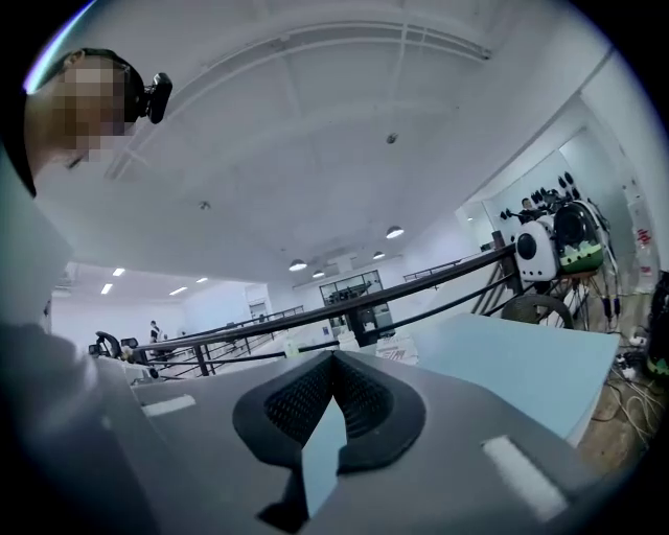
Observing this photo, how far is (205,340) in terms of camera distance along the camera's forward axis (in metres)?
1.01

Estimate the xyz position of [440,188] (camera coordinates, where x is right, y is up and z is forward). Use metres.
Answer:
(2.702, 2.078, 3.252)

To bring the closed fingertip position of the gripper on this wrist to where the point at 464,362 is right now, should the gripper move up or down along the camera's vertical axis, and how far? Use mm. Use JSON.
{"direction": "down", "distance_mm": 259}

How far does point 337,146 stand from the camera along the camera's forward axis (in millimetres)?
2514

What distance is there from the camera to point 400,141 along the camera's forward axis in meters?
2.62

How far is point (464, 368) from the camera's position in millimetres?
375

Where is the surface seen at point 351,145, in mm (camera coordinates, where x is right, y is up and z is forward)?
(365, 2421, 2565)

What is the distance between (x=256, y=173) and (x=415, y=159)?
144.00 inches

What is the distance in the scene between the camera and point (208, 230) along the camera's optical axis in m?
2.88

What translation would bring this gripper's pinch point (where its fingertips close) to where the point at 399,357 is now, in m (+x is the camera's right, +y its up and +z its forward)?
(0.256, -0.269, 0.414)

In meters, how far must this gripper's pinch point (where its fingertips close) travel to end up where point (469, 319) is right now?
0.99

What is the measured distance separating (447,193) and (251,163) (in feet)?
14.12

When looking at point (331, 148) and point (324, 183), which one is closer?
point (331, 148)

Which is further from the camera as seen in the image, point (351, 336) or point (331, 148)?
point (331, 148)

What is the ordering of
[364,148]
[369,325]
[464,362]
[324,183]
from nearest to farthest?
[464,362] → [364,148] → [324,183] → [369,325]

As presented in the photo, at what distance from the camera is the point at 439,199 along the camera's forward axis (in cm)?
345.9

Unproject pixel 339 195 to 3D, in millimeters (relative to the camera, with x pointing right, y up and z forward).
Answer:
(171, 2015, 3978)

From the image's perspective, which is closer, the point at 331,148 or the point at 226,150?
the point at 226,150

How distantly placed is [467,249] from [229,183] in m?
5.81

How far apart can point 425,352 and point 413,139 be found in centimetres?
397.0

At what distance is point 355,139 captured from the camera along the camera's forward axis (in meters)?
2.44

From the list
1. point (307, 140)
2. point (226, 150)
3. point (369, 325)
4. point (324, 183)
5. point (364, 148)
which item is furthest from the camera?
point (369, 325)

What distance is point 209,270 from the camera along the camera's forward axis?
10.437 feet

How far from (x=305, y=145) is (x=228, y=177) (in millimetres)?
1506

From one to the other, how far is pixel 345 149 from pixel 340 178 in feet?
2.47

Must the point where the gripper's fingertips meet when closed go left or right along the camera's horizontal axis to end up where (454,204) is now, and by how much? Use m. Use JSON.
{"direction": "right", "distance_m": 2.929}

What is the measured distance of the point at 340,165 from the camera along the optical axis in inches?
117.72
